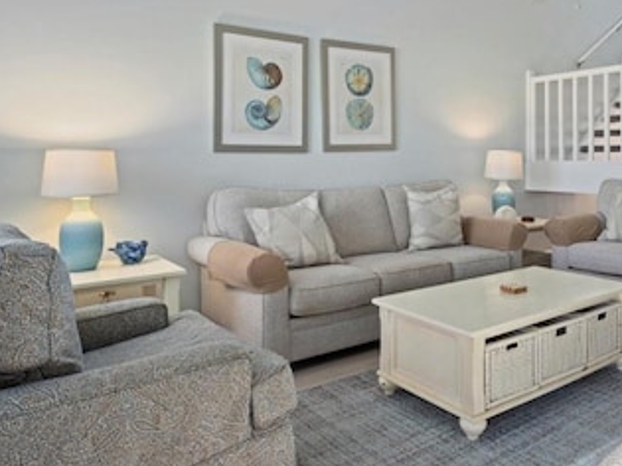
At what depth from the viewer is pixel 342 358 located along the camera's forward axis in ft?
11.3

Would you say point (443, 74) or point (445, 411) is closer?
point (445, 411)

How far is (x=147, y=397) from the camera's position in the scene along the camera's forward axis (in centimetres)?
164

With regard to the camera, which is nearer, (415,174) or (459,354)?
(459,354)

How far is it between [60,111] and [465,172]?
316 cm

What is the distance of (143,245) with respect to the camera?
333 cm

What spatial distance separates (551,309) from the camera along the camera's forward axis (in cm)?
256

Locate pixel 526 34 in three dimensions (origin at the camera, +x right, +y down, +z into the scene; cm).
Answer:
(212, -195, 533)

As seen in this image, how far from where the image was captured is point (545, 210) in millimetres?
5574

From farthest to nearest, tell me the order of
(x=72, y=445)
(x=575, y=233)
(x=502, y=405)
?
1. (x=575, y=233)
2. (x=502, y=405)
3. (x=72, y=445)

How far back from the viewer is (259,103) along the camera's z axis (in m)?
3.96

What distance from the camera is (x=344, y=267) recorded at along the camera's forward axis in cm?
353

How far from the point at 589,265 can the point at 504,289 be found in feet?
4.75

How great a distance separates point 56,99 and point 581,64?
524 cm

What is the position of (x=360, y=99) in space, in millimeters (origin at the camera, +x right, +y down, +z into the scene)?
(384, -1018, 4363)

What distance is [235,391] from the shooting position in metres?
1.76

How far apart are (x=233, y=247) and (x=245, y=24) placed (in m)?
1.55

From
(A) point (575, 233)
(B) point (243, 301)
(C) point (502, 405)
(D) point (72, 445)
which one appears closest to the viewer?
(D) point (72, 445)

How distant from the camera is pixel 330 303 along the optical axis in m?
3.27

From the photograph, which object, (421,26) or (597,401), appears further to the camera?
(421,26)

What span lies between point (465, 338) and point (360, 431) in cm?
59

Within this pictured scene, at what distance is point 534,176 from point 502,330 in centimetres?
335

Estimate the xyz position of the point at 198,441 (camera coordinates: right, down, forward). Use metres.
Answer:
(-0.28, 0.54, 1.71)
